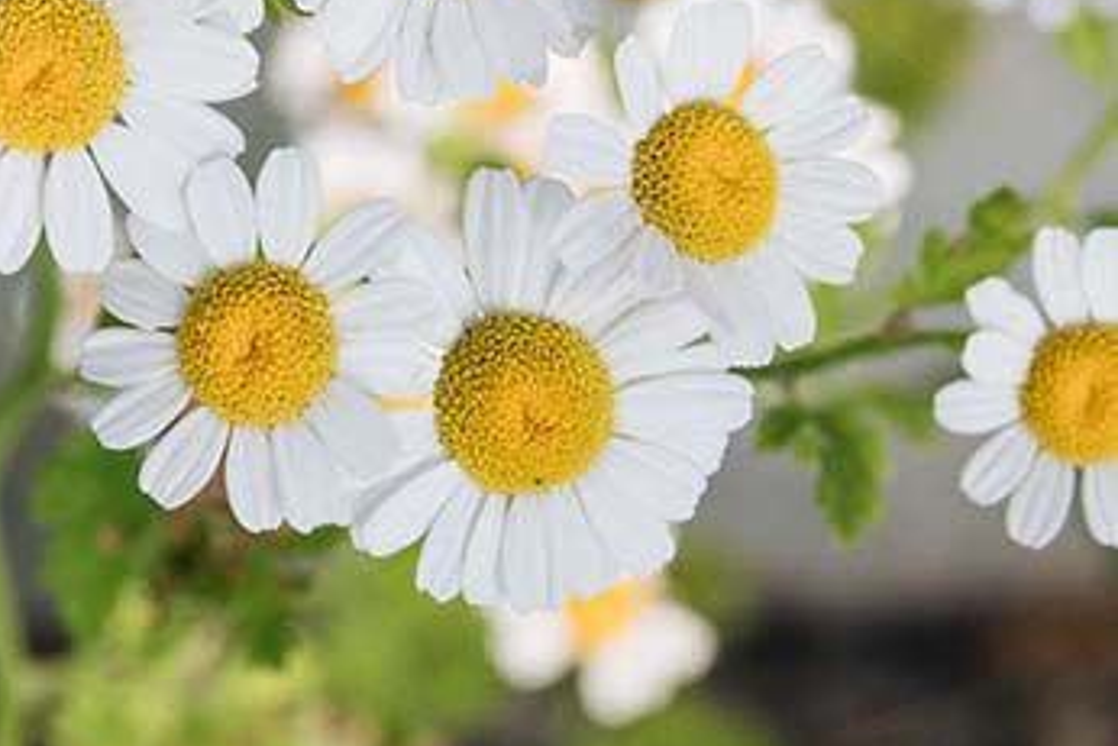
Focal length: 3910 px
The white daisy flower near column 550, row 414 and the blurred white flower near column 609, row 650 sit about 11.0 cm from each other.
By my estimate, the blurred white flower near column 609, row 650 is 29.4 cm from the camera.
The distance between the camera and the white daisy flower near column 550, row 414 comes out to 18.9 cm.
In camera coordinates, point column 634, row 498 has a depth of 18.9 cm.
